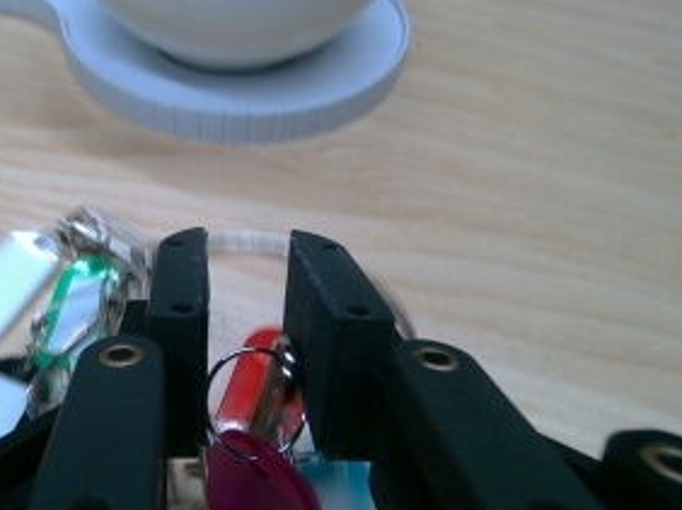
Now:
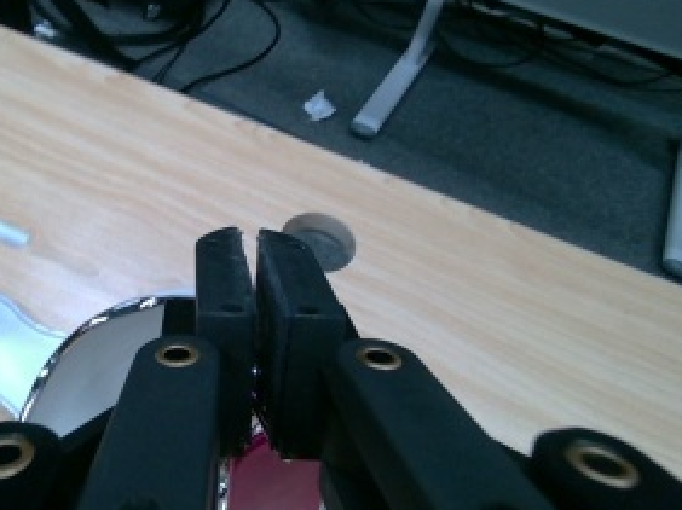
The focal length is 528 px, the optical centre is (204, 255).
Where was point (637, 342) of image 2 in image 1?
out of view
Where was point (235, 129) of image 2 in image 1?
out of view
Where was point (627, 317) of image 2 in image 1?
out of view
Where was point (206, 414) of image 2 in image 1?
on the gripper
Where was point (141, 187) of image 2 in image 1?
out of view
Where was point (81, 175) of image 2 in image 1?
out of view
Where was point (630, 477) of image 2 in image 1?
on the gripper
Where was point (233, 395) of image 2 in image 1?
on the gripper
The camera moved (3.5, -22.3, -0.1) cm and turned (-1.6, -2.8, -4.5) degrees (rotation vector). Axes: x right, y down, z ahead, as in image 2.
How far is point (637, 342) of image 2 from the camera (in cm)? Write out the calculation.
Same point in image 1: out of view, so can't triangulate
Depth by eye ≈ 30.9 cm
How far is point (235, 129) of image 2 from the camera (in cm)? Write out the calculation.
Same point in image 1: out of view, so can't triangulate
Depth by eye ≈ 40.9 cm
